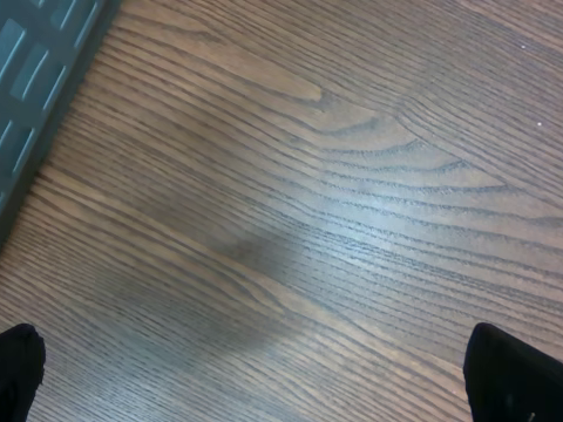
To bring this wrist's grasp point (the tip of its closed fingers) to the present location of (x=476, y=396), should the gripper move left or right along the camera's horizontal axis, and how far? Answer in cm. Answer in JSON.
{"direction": "right", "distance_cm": 5.1}

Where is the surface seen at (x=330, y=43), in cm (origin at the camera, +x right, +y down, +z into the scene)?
(3.0, -10.6, 24.5)

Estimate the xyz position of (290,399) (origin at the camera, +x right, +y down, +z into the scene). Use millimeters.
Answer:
(5, 120, 243)

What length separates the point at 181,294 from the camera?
237 millimetres

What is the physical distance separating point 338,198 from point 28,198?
0.197 m

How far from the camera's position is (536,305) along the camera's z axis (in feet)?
0.845

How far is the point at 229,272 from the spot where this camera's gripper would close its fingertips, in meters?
0.147

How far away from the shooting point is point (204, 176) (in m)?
0.238

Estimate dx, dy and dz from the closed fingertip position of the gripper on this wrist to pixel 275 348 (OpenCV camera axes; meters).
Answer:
(0.005, 0.053, 0.147)

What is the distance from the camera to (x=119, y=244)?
233mm

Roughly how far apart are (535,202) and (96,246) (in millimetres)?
282

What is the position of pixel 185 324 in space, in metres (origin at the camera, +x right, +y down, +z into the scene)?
(-0.061, 0.072, 0.237)

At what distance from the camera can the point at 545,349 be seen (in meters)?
0.258

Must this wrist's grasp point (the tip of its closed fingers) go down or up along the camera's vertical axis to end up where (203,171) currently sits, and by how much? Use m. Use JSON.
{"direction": "up", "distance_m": 0.059}

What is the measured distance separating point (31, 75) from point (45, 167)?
3.34 inches

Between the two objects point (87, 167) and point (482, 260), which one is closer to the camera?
point (87, 167)

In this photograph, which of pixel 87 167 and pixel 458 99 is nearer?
pixel 87 167

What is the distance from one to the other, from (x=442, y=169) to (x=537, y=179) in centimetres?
6.2

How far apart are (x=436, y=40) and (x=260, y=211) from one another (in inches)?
6.18

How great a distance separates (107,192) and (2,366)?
175 mm

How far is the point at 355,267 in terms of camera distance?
24.7cm

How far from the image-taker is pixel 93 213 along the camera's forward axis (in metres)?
0.231

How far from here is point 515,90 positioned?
0.256m

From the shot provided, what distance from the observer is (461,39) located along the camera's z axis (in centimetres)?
25.3
